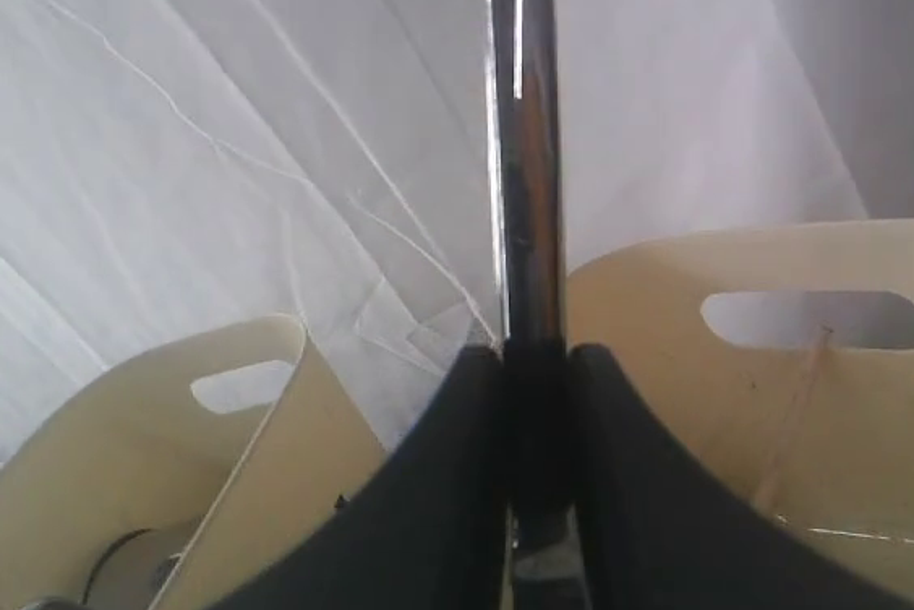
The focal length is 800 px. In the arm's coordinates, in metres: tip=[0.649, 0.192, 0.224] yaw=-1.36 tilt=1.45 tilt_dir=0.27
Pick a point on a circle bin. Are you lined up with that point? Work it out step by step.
Circle bin: at (909, 479)
Going straight down, the gripper lands at: (527, 420)
Error right in the picture ~ 0.068 m
Error up in the picture ~ 0.115 m, after correcting for the viewing angle (in raw pixels, the point is below the landing spot)
Picture right, in the arm's axes = (cos(yaw), sin(yaw)) = (cos(-1.36), sin(-1.36)) = (0.209, -0.978)
Picture up, in the arm's axes = (-sin(yaw), cos(yaw)) = (0.978, 0.209)
Move = error right * picture right + error up * picture up = 0.068 * (0.209, -0.978) + 0.115 * (0.978, 0.209) = (0.127, -0.042) m
Target = tip + move = (0.649, 0.192) + (0.127, -0.042) = (0.776, 0.150) m
Distance to move = sqrt(0.127**2 + (-0.042)**2) = 0.134 m
Lined up (within 0.02 m)? 0.134 >= 0.02, so no
